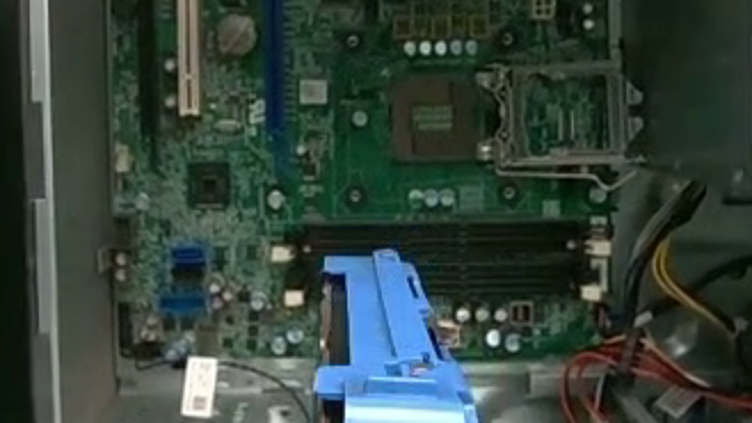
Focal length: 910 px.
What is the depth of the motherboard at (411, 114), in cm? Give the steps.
Actual span ≈ 24.4 cm
Edge pixels: (116, 116), (628, 113)
Apparent span = √((628 - 116)² + (116 - 113)²) = 512 px
Distance = focal length · actual span / apparent span = 910 · 24.4 / 512 = 43.4 cm
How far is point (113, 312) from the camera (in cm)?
44.8
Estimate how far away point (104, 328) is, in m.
0.436
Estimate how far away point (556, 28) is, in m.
0.437
